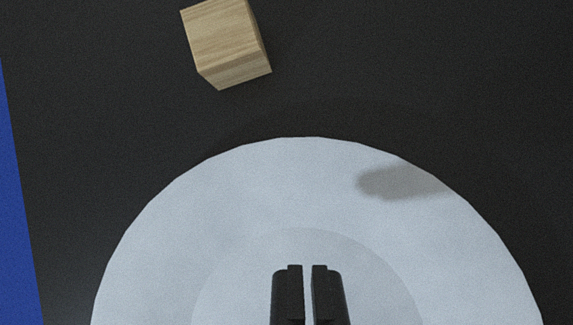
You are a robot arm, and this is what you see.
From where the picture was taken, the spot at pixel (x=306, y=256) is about 187mm away.
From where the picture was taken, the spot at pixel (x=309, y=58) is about 198mm away.
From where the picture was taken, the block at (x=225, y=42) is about 167mm away.
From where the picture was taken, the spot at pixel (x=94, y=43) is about 216mm away.
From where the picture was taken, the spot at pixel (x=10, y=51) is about 223mm away.
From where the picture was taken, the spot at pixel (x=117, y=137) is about 210mm away.
